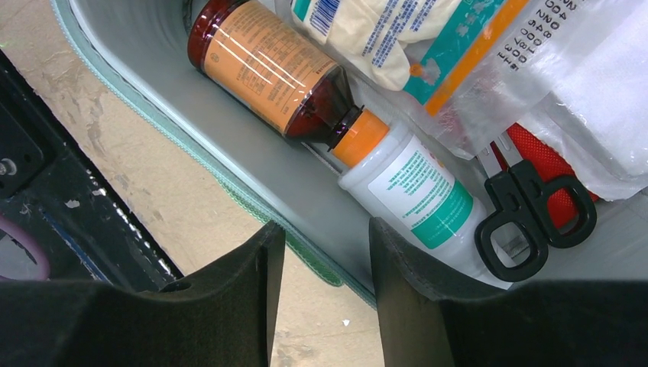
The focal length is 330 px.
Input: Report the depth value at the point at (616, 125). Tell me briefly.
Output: The camera is 12.8 centimetres from the point at (616, 125).
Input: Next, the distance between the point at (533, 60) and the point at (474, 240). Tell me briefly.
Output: 8.0 centimetres or so.
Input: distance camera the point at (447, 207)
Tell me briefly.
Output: Its depth is about 15.6 centimetres.
